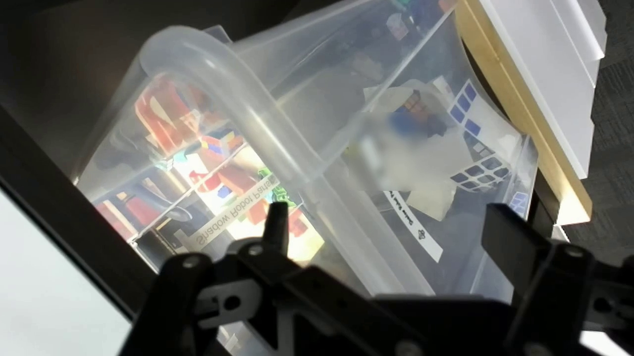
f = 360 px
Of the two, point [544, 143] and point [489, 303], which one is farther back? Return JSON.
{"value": "point [544, 143]"}
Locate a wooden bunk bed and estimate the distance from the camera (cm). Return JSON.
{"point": null, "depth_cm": null}
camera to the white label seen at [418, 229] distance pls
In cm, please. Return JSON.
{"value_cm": 23.2}
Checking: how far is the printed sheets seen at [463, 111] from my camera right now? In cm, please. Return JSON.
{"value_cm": 34.0}
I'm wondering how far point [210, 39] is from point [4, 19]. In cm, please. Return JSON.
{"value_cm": 8.7}
